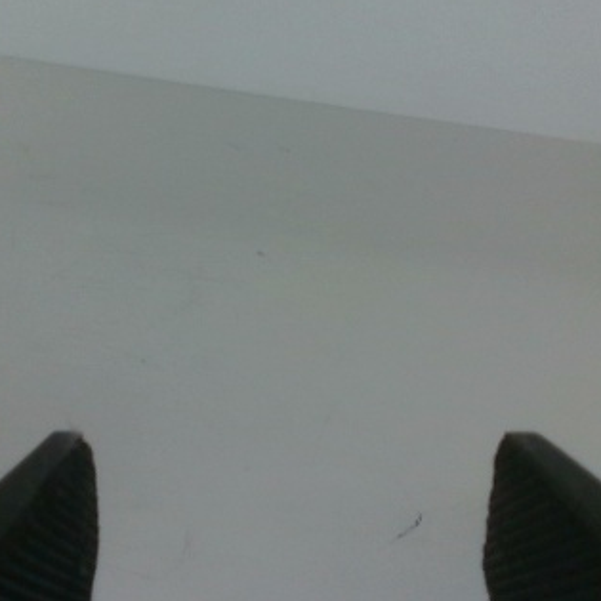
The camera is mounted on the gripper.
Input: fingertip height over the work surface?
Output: 151 millimeters
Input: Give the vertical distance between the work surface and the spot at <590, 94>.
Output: 31 millimeters
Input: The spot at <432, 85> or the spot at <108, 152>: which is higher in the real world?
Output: the spot at <432, 85>
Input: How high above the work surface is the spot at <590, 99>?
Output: 28 millimeters
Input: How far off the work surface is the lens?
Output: 241 millimeters
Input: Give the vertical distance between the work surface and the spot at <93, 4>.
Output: 44 millimeters
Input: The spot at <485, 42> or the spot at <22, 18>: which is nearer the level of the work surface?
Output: the spot at <22, 18>
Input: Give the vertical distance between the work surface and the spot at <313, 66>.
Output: 23 millimeters
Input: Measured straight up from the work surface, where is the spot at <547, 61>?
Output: 50 millimeters
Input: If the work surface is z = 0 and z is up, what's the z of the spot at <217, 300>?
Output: 0 millimeters
